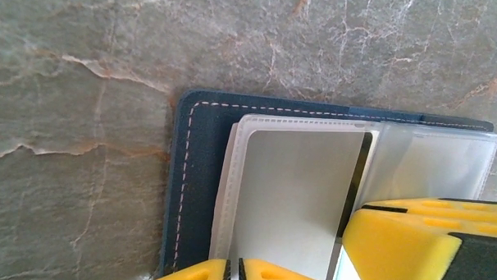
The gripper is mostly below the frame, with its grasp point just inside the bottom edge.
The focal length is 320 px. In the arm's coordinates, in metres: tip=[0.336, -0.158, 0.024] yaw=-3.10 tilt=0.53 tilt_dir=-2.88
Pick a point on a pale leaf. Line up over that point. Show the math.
Pale leaf: pixel (292, 195)
Where the gripper would land: (222, 259)
Offset right in the picture: about 0.026 m
Offset up in the picture: about 0.015 m
Picture right, in the arm's axes = (cos(yaw), sin(yaw)) = (cos(-3.10), sin(-3.10)) = (-0.999, -0.042)
Picture up, in the arm's axes = (-sin(yaw), cos(yaw)) = (0.042, -0.999)
Move = offset right * picture right + offset up * picture up = 0.026 * (-0.999, -0.042) + 0.015 * (0.042, -0.999) = (-0.025, -0.016) m
Target = tip + move = (0.336, -0.158) + (-0.025, -0.016) = (0.311, -0.174) m
Distance to move = sqrt((-0.025)^2 + (-0.016)^2) = 0.030 m
Lined up before moving (within 0.02 m)? 0.030 >= 0.02, so no
